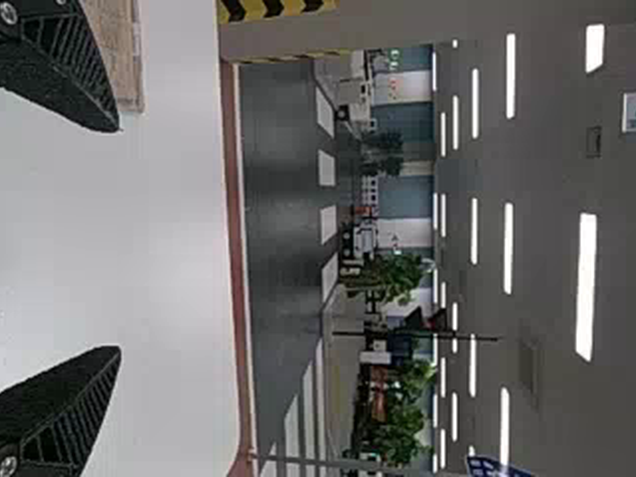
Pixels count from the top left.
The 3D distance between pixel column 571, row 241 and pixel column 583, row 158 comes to 2.6 feet.
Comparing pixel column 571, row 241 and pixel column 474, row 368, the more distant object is pixel column 474, row 368.
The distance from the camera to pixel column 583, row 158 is 12.8 feet.
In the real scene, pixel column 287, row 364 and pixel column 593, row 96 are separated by 12.1 feet, point to point.
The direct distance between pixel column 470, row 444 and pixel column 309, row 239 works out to 21.0 feet.
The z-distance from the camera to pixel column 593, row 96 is 12.1 feet.
